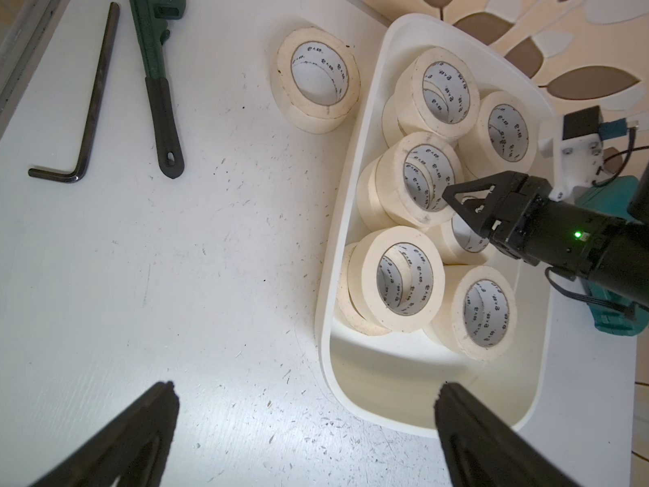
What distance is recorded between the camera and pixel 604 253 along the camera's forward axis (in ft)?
0.797

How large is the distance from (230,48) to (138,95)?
0.422 ft

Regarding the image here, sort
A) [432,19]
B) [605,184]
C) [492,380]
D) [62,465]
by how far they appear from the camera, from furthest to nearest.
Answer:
[605,184] > [492,380] > [432,19] > [62,465]

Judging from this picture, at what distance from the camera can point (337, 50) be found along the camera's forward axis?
362 mm

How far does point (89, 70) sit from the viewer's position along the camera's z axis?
282 millimetres

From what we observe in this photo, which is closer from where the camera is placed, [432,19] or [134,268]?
[134,268]

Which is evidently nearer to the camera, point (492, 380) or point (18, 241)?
point (18, 241)

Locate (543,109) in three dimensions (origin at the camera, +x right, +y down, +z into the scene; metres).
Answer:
(0.329, -0.189, 0.432)

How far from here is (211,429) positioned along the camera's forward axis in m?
0.301

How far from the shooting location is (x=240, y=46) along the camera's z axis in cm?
34.7

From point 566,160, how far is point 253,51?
1.253ft

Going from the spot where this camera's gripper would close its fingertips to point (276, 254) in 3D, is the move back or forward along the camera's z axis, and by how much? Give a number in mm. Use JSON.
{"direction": "forward", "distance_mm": 249}

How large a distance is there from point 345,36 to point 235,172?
264 millimetres

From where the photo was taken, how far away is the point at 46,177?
0.841 ft

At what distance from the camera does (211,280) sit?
12.33 inches

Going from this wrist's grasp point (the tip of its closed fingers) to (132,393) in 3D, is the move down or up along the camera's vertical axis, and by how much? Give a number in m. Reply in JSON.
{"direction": "down", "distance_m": 0.099}

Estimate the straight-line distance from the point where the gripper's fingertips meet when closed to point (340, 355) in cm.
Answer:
28.2

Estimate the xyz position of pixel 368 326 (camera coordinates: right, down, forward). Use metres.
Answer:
(0.053, 0.095, 0.340)

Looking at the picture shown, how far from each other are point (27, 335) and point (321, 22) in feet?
1.651

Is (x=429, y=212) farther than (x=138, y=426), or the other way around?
(x=429, y=212)

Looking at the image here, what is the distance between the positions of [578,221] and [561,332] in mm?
380

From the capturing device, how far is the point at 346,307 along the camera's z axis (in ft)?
1.085

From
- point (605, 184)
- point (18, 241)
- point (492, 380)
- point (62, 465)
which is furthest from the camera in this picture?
point (605, 184)

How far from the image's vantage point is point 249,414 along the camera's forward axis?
318mm

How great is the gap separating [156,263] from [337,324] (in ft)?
0.758

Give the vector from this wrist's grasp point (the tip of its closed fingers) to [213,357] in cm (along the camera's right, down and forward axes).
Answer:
(-12.4, 7.4, 21.2)

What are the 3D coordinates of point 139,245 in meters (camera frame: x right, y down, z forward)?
(-0.205, 0.002, 0.288)
